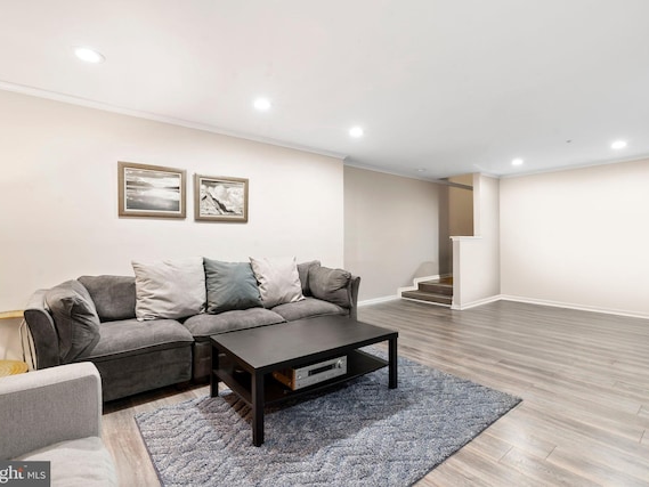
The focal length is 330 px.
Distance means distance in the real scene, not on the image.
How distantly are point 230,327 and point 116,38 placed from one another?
2.11 m

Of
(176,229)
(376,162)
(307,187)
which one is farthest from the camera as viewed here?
(376,162)

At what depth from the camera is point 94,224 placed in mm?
3037

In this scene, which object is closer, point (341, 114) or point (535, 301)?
point (341, 114)

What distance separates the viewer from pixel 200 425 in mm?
2061

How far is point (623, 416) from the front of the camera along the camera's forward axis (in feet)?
6.80

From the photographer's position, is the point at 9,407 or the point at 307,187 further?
the point at 307,187

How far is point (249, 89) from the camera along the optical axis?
8.92 ft

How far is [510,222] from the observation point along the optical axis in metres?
6.07

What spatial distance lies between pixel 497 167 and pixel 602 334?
9.37ft

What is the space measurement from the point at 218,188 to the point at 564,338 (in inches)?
168

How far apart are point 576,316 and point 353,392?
421 cm

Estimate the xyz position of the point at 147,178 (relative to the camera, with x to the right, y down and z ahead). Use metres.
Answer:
(-1.70, -0.63, 3.28)

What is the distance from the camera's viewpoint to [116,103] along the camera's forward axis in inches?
119

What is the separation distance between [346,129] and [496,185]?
395cm

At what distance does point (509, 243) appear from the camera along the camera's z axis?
610 centimetres

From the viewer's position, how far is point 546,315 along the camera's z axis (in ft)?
16.0

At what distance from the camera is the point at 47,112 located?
9.32ft

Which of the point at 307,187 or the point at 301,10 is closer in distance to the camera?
the point at 301,10

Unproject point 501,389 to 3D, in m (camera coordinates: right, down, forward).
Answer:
(1.34, 1.10, 2.47)

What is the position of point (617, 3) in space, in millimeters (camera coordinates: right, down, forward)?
(1486, -1213, 1636)

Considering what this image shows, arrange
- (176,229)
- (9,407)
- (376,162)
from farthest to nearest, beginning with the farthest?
(376,162), (176,229), (9,407)

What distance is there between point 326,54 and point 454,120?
176 centimetres
